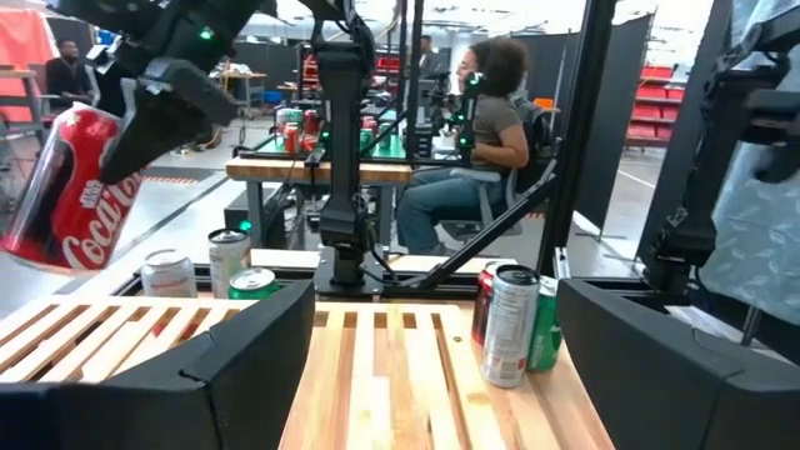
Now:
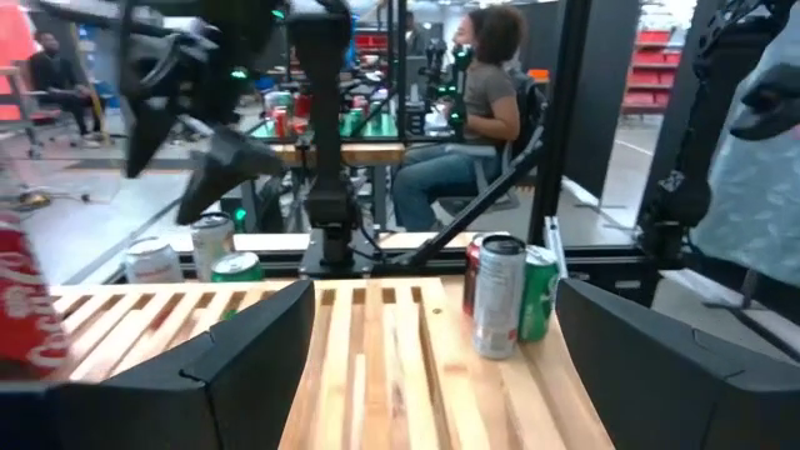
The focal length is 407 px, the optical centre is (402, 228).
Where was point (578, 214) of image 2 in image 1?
[579, 242]
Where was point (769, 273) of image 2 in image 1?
[770, 310]
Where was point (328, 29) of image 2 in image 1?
[350, 55]
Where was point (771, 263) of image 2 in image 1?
[773, 301]
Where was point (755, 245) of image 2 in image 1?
[757, 283]
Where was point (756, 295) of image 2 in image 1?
[758, 334]
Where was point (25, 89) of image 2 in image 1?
[39, 92]
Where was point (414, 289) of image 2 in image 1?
[434, 315]
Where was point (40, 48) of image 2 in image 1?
[58, 53]
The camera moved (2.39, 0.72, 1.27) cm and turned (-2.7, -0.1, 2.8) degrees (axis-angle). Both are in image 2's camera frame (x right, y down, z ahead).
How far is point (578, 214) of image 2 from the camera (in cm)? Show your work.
Match in image 1: (579, 242)
Lens distortion: small
With the camera's turn undone = (579, 242) rotated by (2.7, 0.1, -2.8) degrees = (580, 214)
Parallax in x = 580 - 578 = 2 px, too small to triangulate
Estimated depth ≈ 330.8 cm
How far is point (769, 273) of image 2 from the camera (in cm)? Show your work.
Match in image 1: (770, 310)
Lens distortion: small
With the camera's turn undone = (770, 310) rotated by (2.7, 0.1, -2.8) degrees = (772, 272)
Parallax in x = 772 - 769 = 3 px, too small to triangulate
Estimated depth ≈ 211.2 cm
